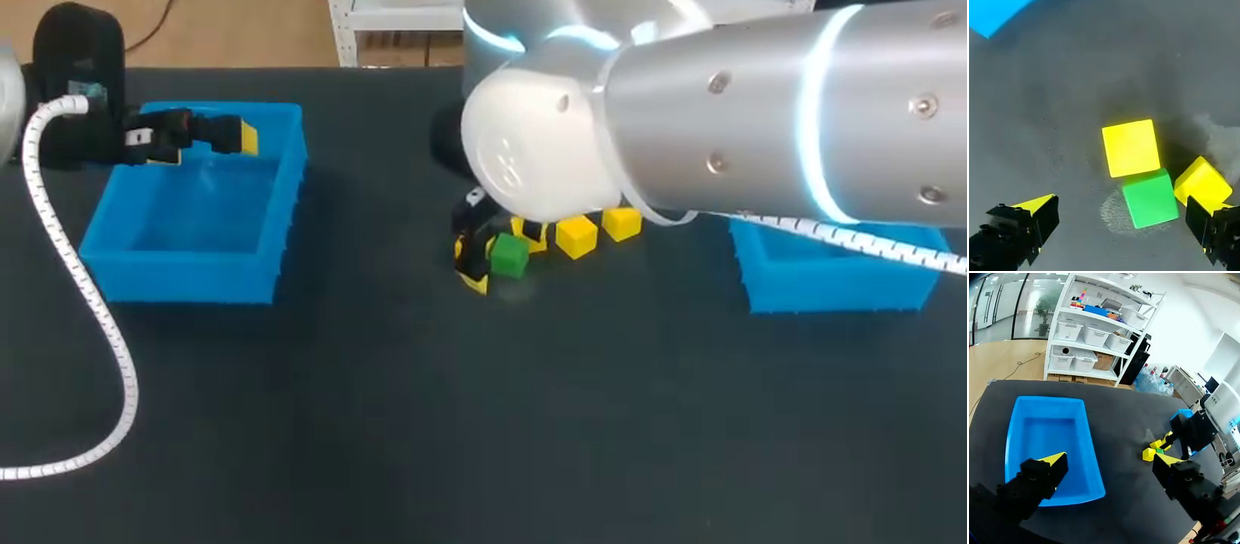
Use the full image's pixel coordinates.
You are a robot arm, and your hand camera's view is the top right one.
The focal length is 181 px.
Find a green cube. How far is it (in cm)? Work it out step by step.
Position in the image: (1150, 199)
Opposite edges: (1126, 205), (1173, 192)
Size in the image = sqrt((1173 - 1126)^2 + (205 - 192)^2) = 49 px
Real size: about 2.8 cm
Depth = focal length * real size / size in the image = 181 * 2.8 / 49 = 10.3 cm
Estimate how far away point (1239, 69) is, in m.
0.124
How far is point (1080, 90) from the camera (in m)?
0.131
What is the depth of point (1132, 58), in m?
0.130
